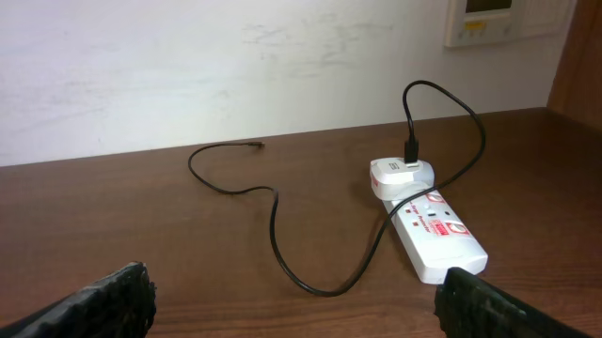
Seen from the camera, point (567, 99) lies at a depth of 59.0 centimeters.
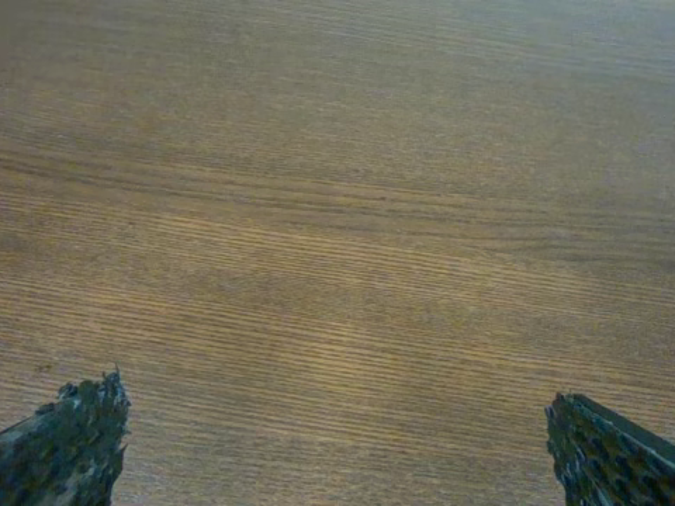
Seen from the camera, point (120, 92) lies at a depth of 28.0 centimeters.
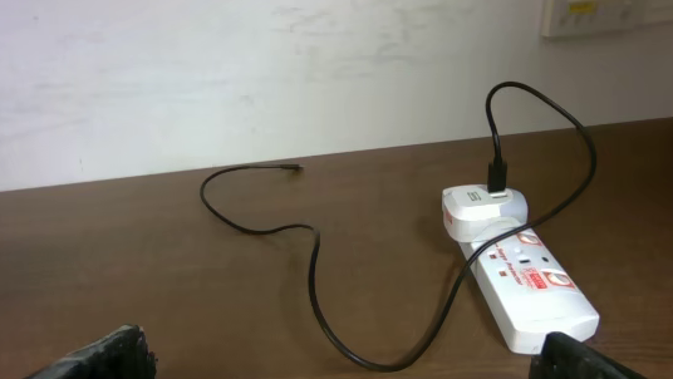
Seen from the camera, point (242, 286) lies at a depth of 37.9 centimeters.
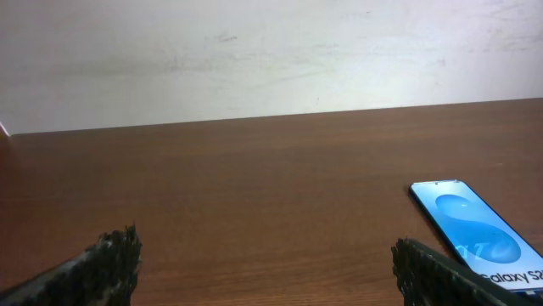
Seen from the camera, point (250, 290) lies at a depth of 26.4 centimeters.
